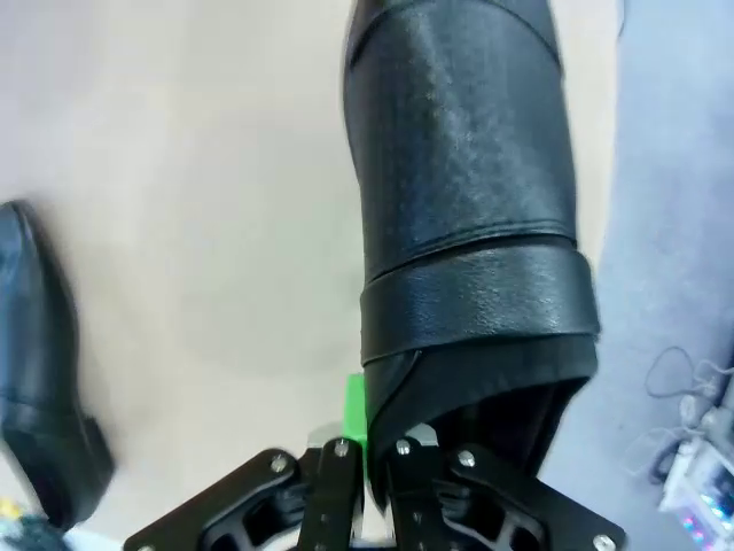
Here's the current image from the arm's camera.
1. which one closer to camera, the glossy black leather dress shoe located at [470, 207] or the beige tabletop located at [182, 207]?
the glossy black leather dress shoe
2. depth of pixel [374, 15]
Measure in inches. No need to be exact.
~4 in
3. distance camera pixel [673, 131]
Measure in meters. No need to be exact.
~1.04 m
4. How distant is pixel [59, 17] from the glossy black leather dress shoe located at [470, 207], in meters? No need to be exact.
~0.31 m
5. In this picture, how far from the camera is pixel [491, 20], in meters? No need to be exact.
~0.10 m
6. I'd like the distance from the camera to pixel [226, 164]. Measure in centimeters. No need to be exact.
~23 cm
